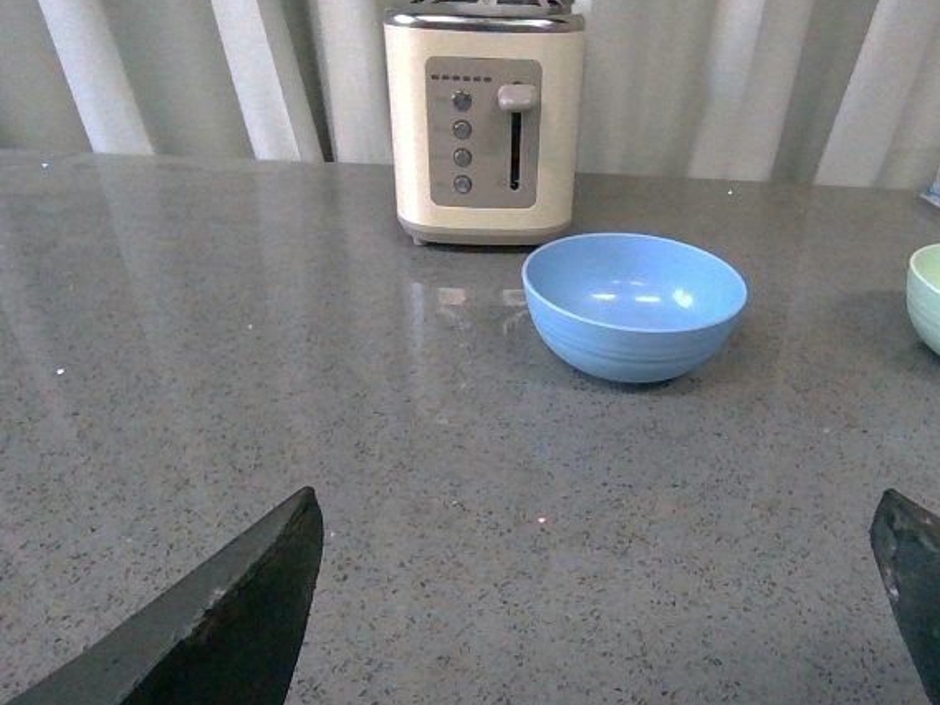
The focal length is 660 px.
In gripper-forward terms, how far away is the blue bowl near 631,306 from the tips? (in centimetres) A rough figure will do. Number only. 35
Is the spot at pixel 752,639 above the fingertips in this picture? no
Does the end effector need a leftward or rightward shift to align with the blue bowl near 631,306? right
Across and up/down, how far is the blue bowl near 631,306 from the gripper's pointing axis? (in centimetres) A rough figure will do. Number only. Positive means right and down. [6, 12]
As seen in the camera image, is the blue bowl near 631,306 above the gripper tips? yes
